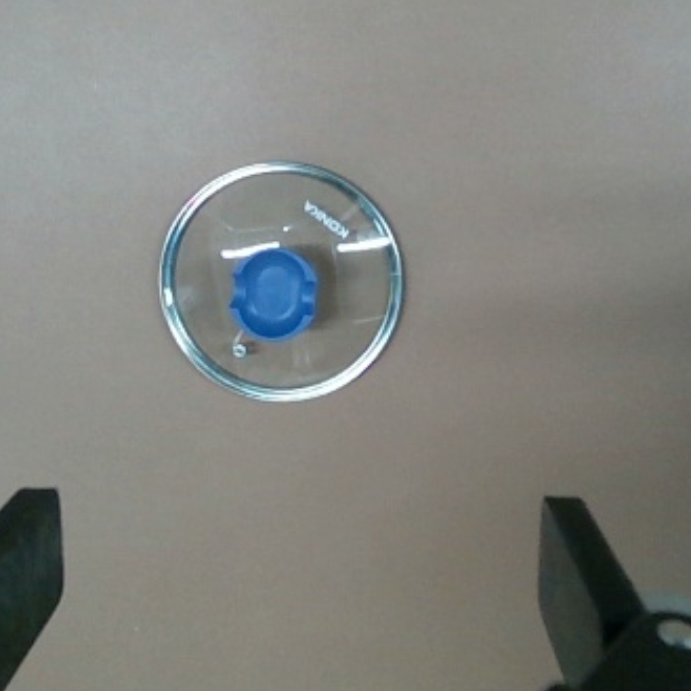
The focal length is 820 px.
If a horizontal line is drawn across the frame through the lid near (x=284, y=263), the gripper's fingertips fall below it.
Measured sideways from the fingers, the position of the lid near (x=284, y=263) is 3 centimeters left.
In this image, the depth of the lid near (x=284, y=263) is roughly 53 centimeters.
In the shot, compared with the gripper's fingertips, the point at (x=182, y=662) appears lower.
